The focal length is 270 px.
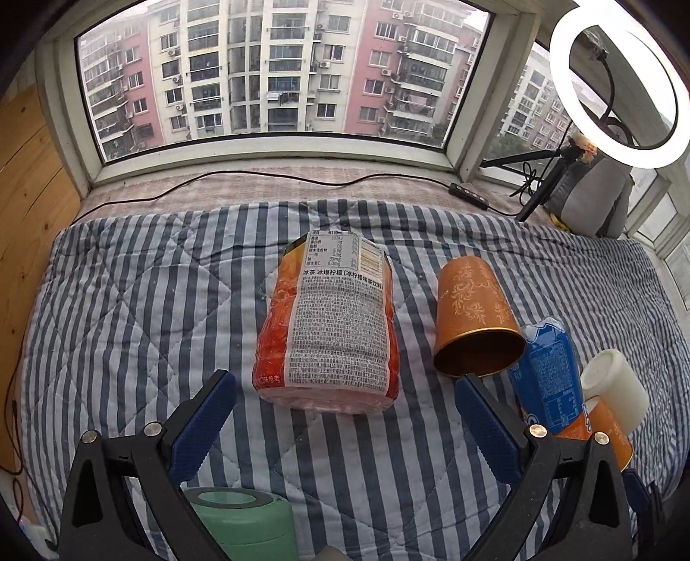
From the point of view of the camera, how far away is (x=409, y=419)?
0.588 ft

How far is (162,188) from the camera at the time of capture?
296 millimetres

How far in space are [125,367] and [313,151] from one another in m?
0.359

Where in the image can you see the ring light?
(621, 82)

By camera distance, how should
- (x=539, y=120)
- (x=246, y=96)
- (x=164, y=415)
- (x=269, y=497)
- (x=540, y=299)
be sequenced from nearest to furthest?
(x=269, y=497) → (x=164, y=415) → (x=540, y=299) → (x=246, y=96) → (x=539, y=120)

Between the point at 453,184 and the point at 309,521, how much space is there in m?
0.449

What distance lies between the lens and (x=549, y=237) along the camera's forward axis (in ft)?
1.070

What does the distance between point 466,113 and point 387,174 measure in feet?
0.594

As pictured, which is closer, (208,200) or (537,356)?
(537,356)

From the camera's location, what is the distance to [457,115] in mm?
341

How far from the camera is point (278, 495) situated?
0.414 feet

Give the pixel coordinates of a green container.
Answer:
(242, 526)

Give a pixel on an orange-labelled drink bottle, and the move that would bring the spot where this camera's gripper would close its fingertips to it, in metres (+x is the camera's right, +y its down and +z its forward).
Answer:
[327, 327], offset (-0.009, -0.019, -0.005)

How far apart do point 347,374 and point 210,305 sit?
14.7cm

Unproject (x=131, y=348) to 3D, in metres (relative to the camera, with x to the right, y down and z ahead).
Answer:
(-0.183, 0.046, 0.168)

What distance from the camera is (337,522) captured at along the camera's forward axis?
13.2 cm

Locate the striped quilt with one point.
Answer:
(129, 311)

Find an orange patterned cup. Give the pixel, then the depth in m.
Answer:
(472,314), 0.163 m

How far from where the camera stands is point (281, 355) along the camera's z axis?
0.121 meters

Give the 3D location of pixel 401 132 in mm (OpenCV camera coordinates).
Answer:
(91, -268, 375)

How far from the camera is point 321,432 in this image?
16.7 cm

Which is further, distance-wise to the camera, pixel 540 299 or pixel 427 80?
pixel 427 80
